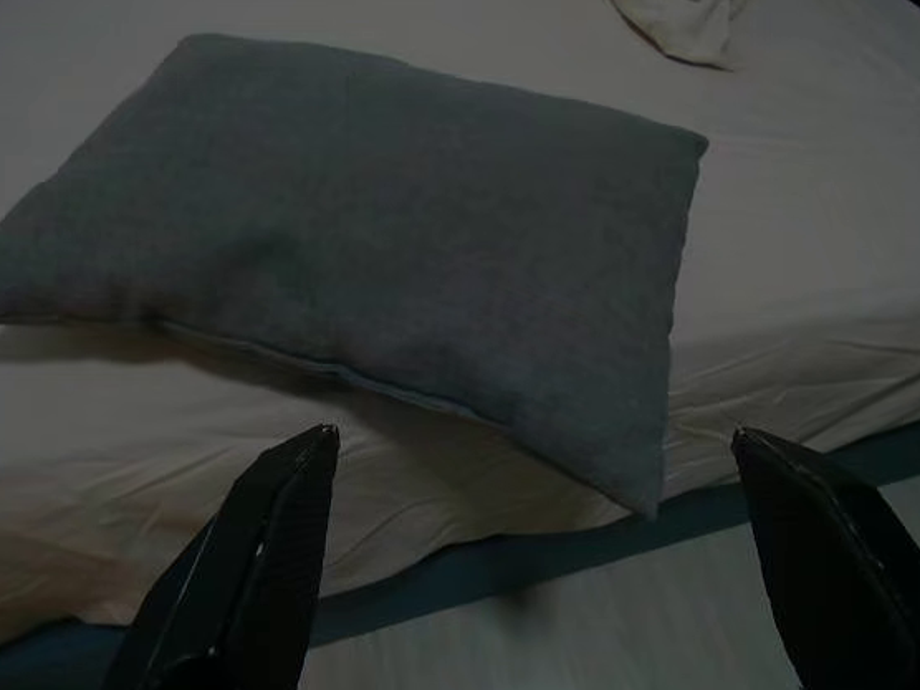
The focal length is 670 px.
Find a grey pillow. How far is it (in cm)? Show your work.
Pixel: (442, 242)
Edge pixels: (73, 153), (670, 322)
Apparent size = sqrt((670 - 73)^2 + (322 - 153)^2) = 620 px
True size ≈ 36.6 cm
Depth = focal length * true size / apparent size = 670 * 36.6 / 620 = 39.6 cm
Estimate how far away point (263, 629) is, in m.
0.076
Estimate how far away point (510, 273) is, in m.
0.359
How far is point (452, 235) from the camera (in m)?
0.363
